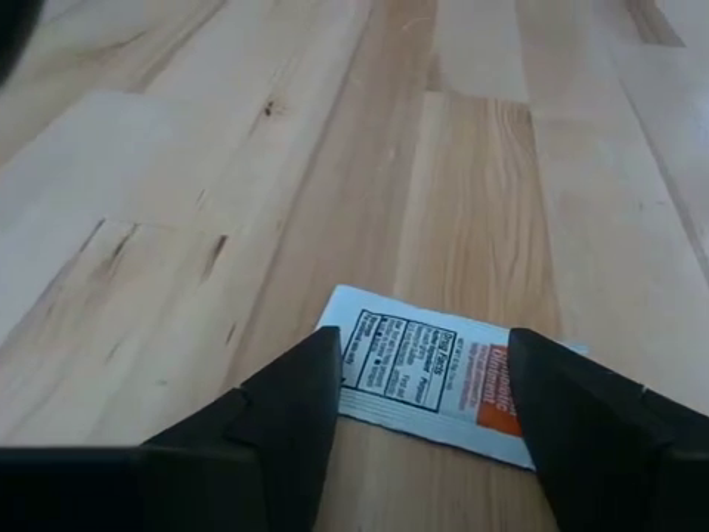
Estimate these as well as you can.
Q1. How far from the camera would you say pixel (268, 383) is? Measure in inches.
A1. ~3.0in.

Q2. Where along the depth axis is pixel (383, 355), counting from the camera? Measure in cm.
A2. ~11.4cm.

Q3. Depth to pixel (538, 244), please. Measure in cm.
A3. ~13.9cm.

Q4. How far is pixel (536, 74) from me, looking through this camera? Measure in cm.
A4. ~20.2cm.

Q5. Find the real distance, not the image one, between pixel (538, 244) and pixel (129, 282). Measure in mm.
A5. ~113mm.

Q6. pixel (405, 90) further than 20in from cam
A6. No.

